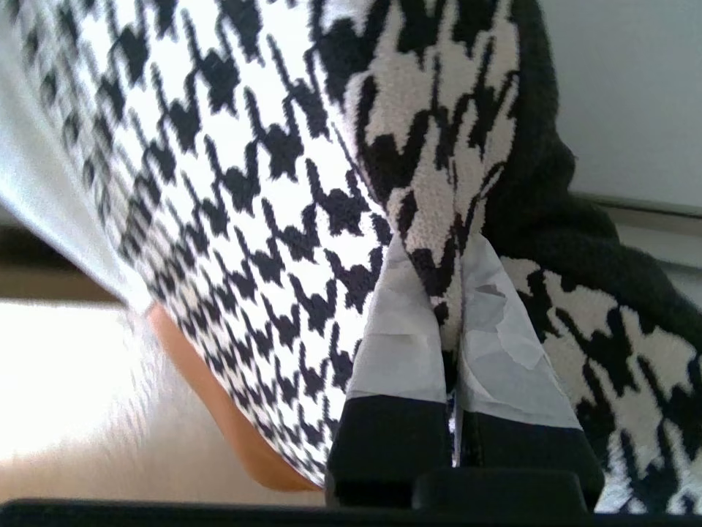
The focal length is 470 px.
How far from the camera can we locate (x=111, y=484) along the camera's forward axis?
84.0 centimetres

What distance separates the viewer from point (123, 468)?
81.7cm

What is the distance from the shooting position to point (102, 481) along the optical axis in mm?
858

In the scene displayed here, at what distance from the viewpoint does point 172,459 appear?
734 millimetres

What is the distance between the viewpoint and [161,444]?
0.755 metres
